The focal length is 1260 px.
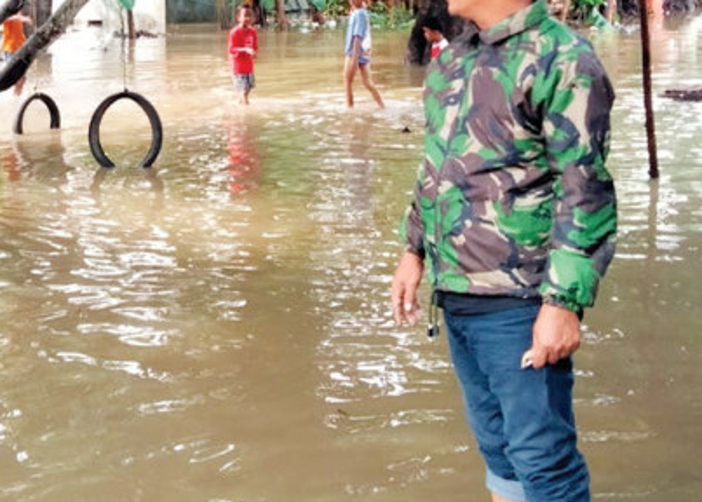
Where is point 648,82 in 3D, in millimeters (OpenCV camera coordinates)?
(2299, -1299, 9983)

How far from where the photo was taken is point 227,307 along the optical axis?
22.5 ft

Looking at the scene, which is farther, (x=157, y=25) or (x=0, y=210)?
(x=157, y=25)

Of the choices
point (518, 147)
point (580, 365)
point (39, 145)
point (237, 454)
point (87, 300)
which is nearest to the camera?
point (518, 147)

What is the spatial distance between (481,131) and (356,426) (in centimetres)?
222

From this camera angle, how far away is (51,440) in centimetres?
496

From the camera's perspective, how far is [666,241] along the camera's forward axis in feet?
27.3

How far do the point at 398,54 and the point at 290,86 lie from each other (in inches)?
249

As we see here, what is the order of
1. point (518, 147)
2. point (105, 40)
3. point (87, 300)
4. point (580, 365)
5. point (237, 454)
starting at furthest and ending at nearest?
point (105, 40) > point (87, 300) > point (580, 365) > point (237, 454) > point (518, 147)

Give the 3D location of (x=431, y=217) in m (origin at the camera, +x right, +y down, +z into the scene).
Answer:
(0.21, -0.09, 3.32)

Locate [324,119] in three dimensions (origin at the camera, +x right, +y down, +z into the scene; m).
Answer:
(-0.32, -1.58, 15.14)

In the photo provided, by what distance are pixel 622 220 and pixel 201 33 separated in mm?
23699

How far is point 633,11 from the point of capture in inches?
1473

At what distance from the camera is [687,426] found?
16.7ft

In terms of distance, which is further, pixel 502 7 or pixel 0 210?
pixel 0 210

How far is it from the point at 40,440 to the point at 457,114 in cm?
256

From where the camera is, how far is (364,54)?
51.1ft

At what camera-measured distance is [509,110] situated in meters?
3.12

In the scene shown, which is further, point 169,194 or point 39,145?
point 39,145

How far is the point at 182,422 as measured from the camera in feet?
16.9

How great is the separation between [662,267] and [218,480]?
3916 mm

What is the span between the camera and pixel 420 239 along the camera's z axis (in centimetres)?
349

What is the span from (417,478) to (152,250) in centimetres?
404
